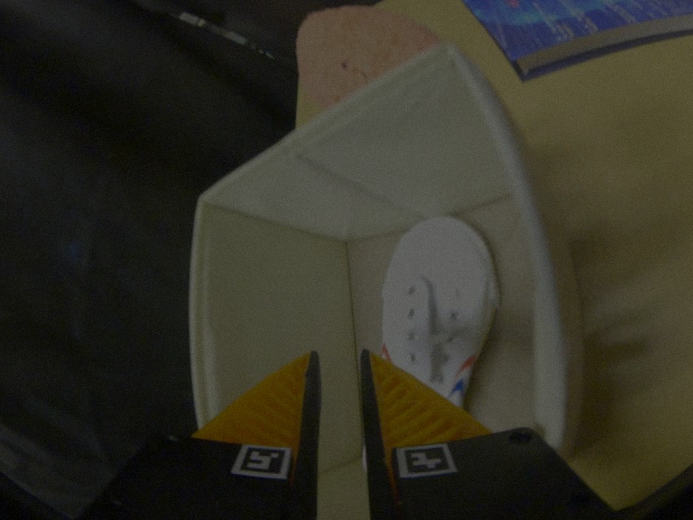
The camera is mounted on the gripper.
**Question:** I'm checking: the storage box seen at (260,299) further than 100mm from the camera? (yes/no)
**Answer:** Yes.

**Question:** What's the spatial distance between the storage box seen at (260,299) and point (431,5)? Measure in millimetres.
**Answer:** 464mm.

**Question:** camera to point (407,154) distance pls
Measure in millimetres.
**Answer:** 160mm.

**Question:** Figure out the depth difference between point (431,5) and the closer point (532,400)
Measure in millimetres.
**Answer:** 120mm.

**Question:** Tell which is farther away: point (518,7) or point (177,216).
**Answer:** Point (177,216).

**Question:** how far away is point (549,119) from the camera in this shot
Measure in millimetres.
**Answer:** 214mm.

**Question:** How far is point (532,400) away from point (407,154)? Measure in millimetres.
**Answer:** 206mm.

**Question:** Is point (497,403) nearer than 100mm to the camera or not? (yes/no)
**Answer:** No.

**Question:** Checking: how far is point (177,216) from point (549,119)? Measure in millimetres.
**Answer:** 475mm.

